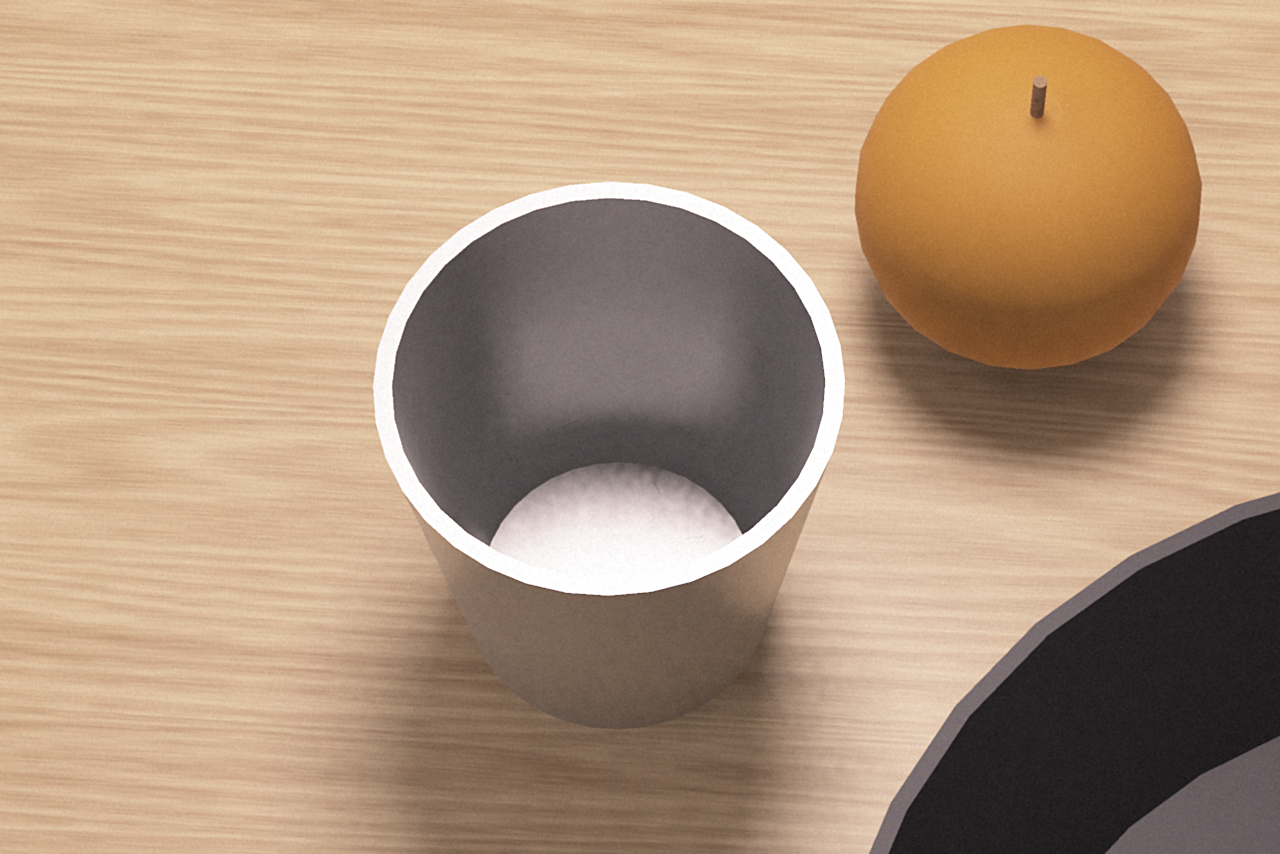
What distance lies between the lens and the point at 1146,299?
83.0 cm

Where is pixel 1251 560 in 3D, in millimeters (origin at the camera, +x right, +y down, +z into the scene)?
(106, 23, 800)

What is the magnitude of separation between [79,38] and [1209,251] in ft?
0.728

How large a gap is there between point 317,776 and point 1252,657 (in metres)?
0.167

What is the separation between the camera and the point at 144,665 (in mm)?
835

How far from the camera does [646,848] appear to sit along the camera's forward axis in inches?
32.14

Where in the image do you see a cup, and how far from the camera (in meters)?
[611, 440], 0.843 meters

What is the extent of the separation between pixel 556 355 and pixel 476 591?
0.061 metres

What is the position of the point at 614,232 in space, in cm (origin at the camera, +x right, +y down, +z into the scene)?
(-0.4, -3.3, 79.6)

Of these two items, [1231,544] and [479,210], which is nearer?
[1231,544]

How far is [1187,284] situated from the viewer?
0.869 meters

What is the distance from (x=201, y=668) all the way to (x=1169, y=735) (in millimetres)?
174

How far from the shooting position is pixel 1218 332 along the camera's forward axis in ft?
2.835

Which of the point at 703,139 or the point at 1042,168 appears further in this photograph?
the point at 703,139

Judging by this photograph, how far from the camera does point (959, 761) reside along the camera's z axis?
778 millimetres

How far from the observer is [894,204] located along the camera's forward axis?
0.827 m

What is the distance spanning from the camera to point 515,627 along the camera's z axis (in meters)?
0.784

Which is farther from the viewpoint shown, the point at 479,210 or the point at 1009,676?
the point at 479,210
